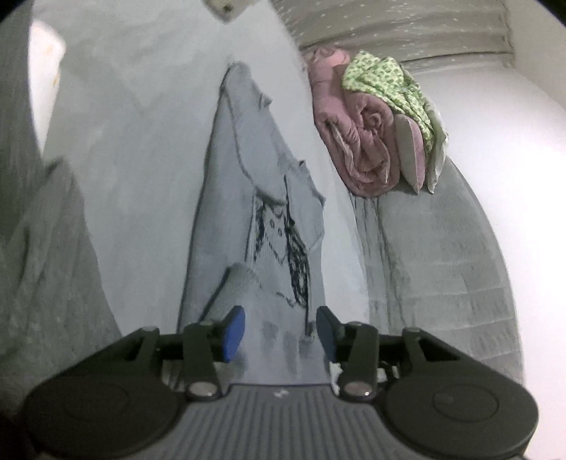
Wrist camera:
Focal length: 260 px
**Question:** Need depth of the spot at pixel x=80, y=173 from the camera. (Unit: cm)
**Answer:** approx. 10.7 cm

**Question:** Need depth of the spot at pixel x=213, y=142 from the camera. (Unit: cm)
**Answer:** approx. 23.6 cm

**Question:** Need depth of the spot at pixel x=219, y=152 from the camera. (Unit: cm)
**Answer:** approx. 23.9 cm

